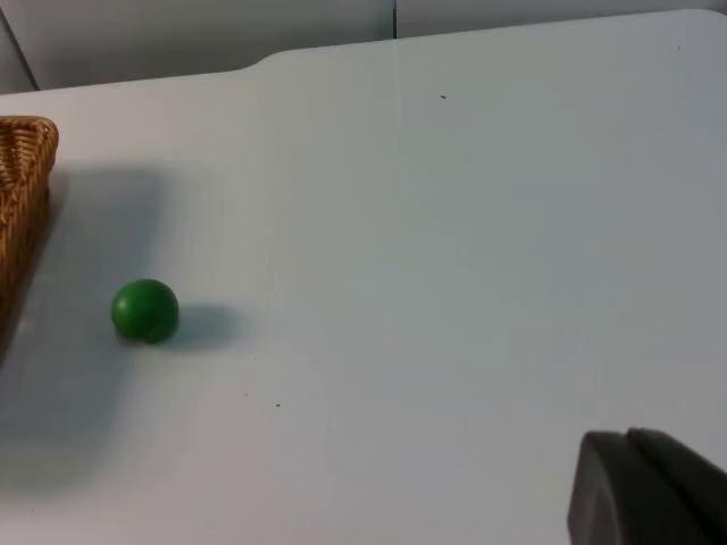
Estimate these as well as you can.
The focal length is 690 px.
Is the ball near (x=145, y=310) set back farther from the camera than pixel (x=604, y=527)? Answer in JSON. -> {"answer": true}
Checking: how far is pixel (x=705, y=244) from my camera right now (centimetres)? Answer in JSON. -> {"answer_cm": 51.4}
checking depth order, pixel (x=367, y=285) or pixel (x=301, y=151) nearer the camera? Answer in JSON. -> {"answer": "pixel (x=367, y=285)"}
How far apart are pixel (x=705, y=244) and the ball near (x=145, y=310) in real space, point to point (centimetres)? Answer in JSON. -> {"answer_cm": 40.2}
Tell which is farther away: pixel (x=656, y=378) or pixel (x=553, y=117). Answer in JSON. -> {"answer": "pixel (x=553, y=117)"}
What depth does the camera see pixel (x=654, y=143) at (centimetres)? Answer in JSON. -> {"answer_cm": 59.6}
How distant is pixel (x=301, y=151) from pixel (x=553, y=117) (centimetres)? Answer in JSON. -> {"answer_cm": 23.0}
